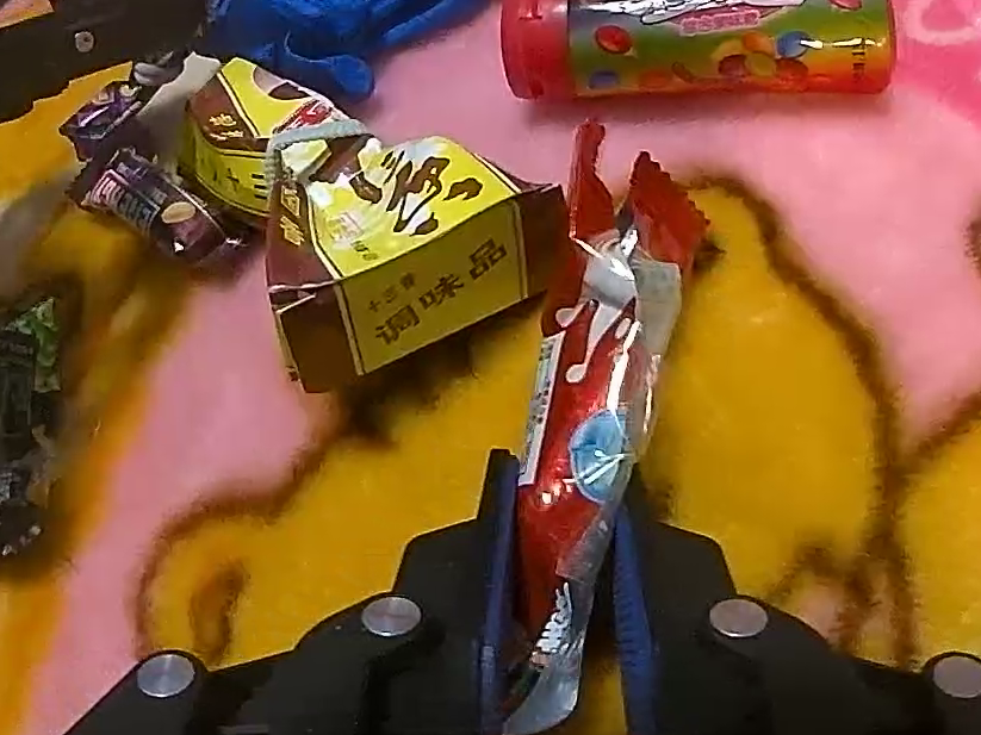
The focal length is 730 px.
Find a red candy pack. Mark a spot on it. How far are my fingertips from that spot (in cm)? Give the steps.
Where the fingertips would meet: at (568, 497), depth ≈ 12.9 cm
Red candy pack: at (610, 306), depth ≈ 11.6 cm
Ahead = object depth − fingertip depth = 11.6 − 12.9 = -1.3 cm
Right of the fingertips ≈ 0.7 cm
Down from the fingertips ≈ -3.5 cm
Straight-line distance = √(ahead² + right² + down²) = √((-1.3)² + 0.7² + (-3.5)²) = 3.8 cm
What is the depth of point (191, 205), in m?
0.168
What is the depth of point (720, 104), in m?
0.169
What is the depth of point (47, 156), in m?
0.224
